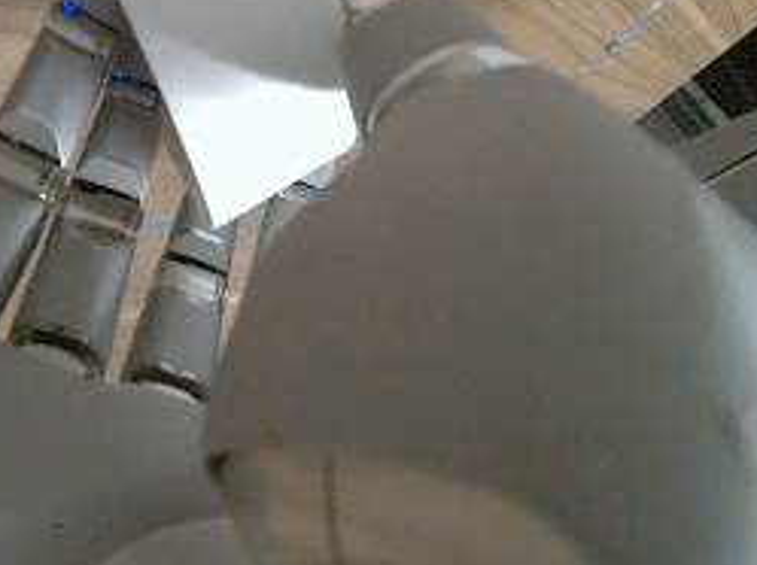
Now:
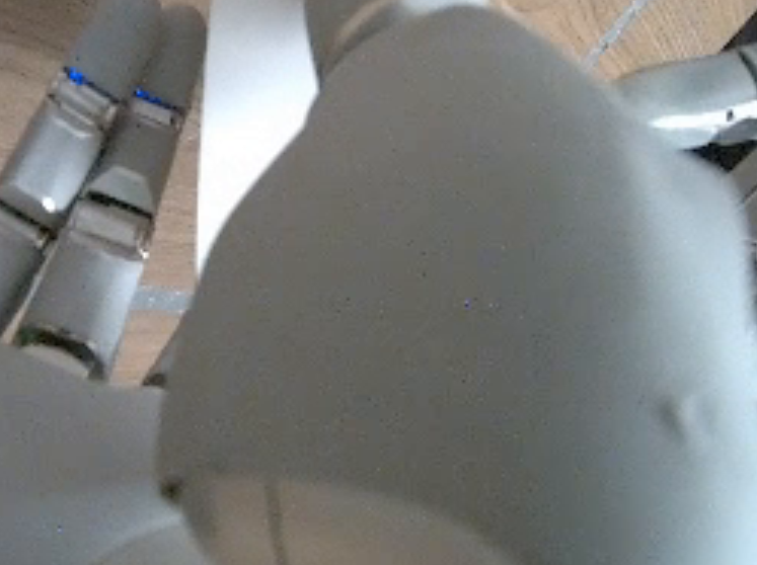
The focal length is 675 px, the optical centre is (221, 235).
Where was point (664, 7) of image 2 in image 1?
out of view
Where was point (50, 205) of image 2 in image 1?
moved
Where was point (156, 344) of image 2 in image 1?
hidden
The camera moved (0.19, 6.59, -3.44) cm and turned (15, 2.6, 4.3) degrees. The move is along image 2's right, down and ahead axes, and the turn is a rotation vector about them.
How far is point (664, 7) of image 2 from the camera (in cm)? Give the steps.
Match in image 1: out of view, so can't triangulate
Depth ~ 56.2 cm
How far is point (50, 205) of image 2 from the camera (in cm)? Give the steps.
Match in image 1: it moved, so can't triangulate
Depth ~ 11.5 cm
